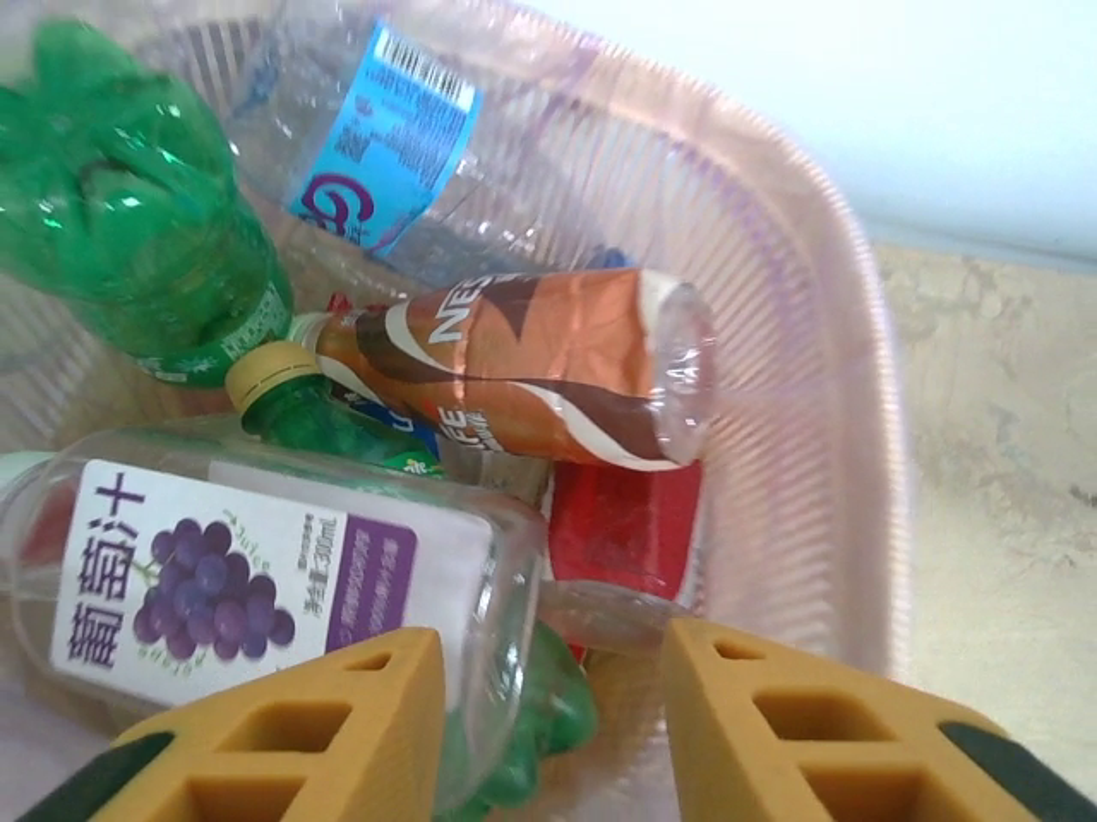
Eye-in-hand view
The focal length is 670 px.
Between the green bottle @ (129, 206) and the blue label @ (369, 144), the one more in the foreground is the green bottle.
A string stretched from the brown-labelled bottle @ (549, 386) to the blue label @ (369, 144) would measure 4 inches.
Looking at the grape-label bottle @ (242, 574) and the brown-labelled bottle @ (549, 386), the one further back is the brown-labelled bottle.
